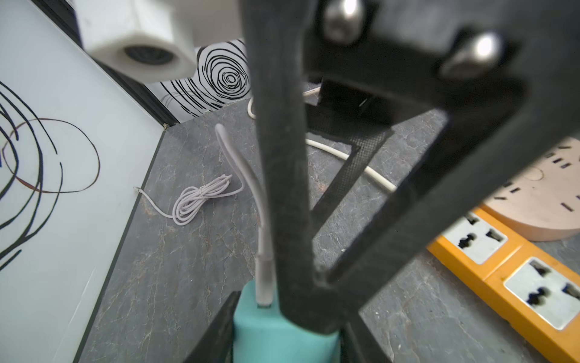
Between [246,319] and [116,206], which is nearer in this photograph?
[246,319]

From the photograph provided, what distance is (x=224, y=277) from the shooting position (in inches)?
10.54

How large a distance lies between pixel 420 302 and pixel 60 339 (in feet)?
1.60

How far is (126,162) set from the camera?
0.44 meters

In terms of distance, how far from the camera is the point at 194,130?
46.4 cm

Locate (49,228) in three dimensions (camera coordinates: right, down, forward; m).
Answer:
(-0.369, 0.064, 0.313)

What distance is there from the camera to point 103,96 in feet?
1.39

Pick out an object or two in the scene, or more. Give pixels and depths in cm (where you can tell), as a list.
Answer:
- coiled white cable (194, 198)
- white USB cable (263, 248)
- teal block (275, 336): 7.1 cm

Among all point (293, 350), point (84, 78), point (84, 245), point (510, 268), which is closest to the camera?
point (293, 350)

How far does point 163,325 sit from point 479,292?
35.1 centimetres

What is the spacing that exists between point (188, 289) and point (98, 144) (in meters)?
0.34

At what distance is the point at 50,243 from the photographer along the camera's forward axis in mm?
310

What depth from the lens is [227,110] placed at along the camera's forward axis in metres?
0.46

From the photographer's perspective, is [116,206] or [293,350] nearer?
[293,350]

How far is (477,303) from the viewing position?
17.7 cm

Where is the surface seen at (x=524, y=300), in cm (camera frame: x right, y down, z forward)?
(17.3, 7.9, 14.8)

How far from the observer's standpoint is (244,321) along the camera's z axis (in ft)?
0.24

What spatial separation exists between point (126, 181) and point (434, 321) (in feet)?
1.81
